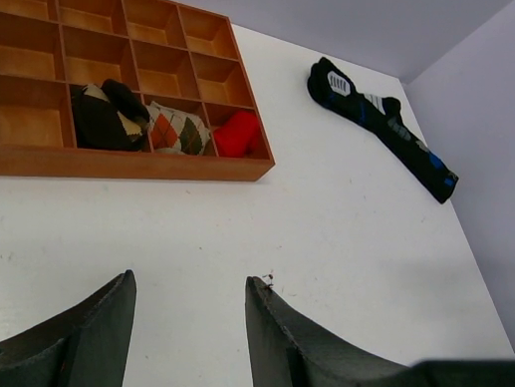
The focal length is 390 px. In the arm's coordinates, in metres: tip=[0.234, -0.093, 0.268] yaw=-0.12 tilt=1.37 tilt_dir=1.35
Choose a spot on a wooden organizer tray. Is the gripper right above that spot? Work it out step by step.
Wooden organizer tray: at (39, 45)
Going straight down, the gripper lands at: (68, 368)
Error right in the image ≈ -0.098 m
Error up in the image ≈ 0.355 m
Image right, in the arm's axes = (cos(yaw), sin(yaw)) = (cos(-0.12), sin(-0.12)) = (0.993, -0.120)
Image up, in the arm's axes = (-sin(yaw), cos(yaw)) = (0.120, 0.993)
Move = error right × image right + error up × image up = -0.098 × (0.993, -0.120) + 0.355 × (0.120, 0.993) = (-0.055, 0.364) m
New position = tip + move = (0.234, -0.093) + (-0.055, 0.364) = (0.179, 0.271) m
Length of the move = √((-0.055)² + 0.364²) = 0.368 m
Lined up (within 0.02 m)? 0.368 ≥ 0.02, so no
